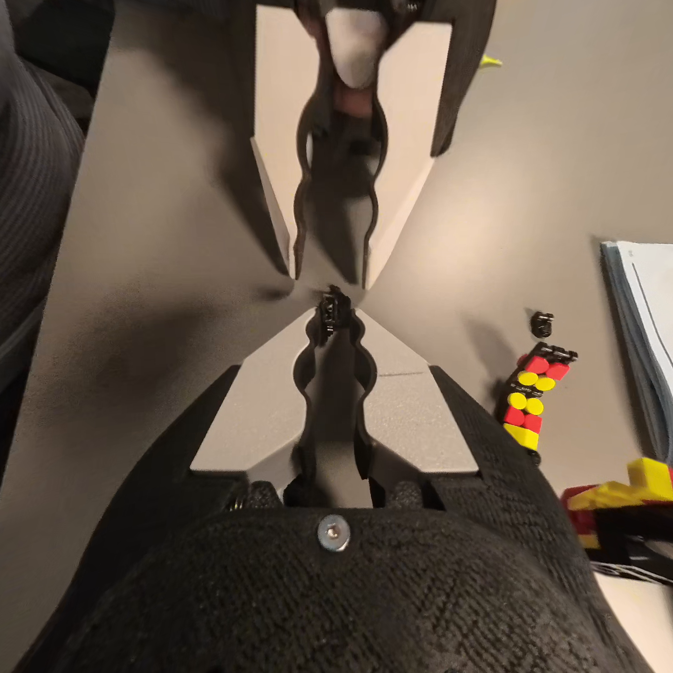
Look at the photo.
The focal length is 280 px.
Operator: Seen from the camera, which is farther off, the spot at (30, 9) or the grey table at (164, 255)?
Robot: the spot at (30, 9)
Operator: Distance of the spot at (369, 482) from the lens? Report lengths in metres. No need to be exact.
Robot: ~0.13 m
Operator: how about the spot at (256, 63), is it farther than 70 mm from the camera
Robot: yes
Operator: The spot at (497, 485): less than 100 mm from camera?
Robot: yes
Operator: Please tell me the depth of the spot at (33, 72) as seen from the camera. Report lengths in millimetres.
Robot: ~222 mm
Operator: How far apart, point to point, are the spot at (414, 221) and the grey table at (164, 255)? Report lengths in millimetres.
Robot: ~149 mm
